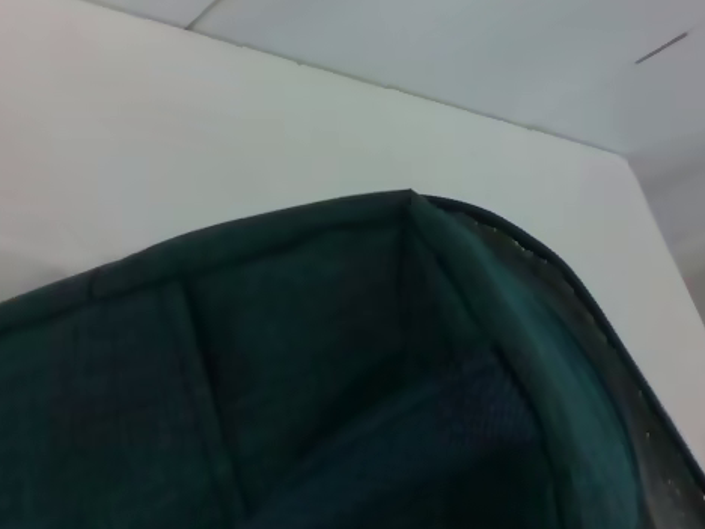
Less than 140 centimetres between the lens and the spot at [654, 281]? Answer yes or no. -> Yes.
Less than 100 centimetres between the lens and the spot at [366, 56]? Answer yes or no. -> Yes.
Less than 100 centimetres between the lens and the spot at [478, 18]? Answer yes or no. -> Yes.
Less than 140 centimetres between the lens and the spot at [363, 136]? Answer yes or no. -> Yes.
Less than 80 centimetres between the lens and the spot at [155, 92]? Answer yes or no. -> Yes.
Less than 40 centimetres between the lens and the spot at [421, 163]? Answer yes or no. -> No.
